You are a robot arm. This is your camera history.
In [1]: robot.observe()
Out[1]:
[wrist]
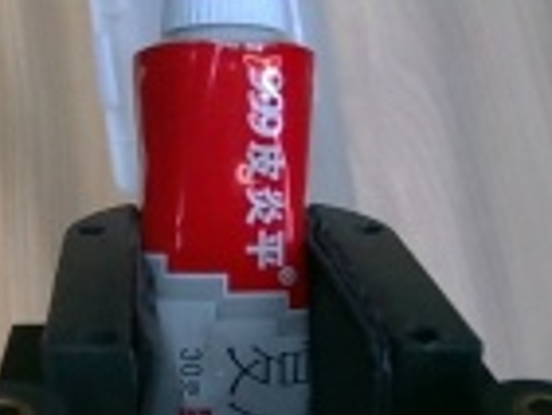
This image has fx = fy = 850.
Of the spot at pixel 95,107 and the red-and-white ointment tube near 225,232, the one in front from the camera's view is the red-and-white ointment tube near 225,232.
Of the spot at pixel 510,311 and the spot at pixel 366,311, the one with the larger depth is the spot at pixel 510,311.
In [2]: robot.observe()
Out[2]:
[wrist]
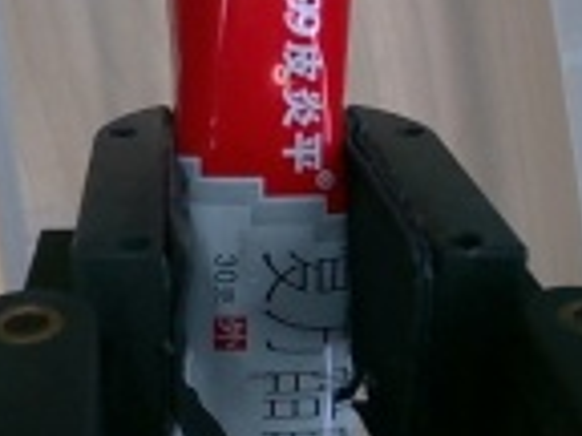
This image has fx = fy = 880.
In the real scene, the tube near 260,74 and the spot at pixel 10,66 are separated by 0.179 meters, point to point.
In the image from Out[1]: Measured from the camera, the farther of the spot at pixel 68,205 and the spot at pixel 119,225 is the spot at pixel 68,205.
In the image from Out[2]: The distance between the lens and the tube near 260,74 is 0.090 meters.
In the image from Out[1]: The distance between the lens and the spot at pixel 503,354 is 0.308 meters.
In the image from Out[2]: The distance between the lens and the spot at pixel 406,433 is 0.081 meters.
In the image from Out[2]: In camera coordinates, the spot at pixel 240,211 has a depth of 0.091 meters.
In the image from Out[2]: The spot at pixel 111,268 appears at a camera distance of 0.074 meters.
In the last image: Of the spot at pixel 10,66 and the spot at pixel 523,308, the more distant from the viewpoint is the spot at pixel 10,66.
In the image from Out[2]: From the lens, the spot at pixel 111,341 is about 0.075 meters away.
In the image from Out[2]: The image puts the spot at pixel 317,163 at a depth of 0.093 meters.
